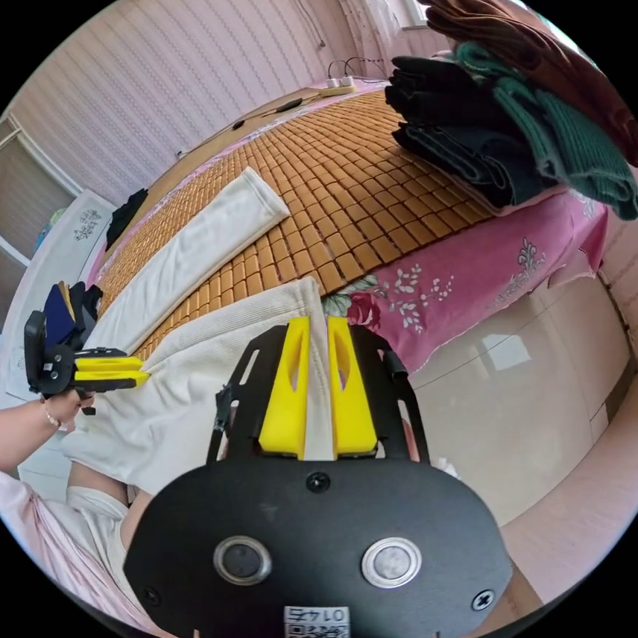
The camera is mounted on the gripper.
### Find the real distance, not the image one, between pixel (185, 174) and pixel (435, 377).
131.7 centimetres

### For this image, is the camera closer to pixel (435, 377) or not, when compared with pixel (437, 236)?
No

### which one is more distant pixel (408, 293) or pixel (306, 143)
Pixel (306, 143)

